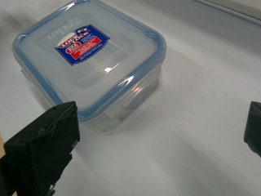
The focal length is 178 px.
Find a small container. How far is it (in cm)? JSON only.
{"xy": [91, 61], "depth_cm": 12.9}
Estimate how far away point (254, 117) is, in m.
0.080
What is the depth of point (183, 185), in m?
0.128
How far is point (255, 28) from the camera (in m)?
0.193
